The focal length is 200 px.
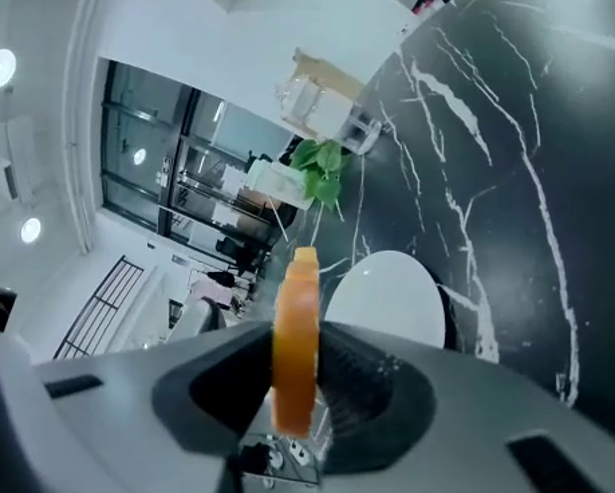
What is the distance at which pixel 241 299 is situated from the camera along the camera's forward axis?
14.246 ft

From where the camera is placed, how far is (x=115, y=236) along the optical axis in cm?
388.6

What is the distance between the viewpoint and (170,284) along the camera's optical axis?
4.915 m

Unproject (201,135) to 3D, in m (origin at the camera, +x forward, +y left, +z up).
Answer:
(2.952, 1.842, 1.911)

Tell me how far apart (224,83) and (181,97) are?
0.910 metres

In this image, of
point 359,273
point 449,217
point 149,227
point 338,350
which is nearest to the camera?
point 338,350

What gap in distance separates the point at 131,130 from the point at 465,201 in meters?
4.826

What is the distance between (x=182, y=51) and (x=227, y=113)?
3.882 feet

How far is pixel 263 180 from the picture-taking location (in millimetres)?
491

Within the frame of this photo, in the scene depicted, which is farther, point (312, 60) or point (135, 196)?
point (135, 196)

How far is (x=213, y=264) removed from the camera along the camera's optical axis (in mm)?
4456

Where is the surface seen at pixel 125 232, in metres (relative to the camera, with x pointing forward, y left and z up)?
(3.816, 4.359, 0.233)

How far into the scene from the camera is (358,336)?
0.085m

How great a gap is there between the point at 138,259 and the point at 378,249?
19.995 feet

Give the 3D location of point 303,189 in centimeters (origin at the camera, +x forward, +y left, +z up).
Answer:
(52.6, 1.0, 15.1)

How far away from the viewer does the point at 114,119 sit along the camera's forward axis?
8.206ft

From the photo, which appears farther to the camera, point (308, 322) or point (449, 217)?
point (449, 217)

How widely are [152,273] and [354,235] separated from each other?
19.388 ft

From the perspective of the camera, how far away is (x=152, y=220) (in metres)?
4.010

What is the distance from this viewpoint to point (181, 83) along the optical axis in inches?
90.41

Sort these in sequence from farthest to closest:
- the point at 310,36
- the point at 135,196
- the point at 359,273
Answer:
the point at 135,196 → the point at 310,36 → the point at 359,273

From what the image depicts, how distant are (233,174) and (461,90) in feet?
12.095

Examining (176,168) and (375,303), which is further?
(176,168)
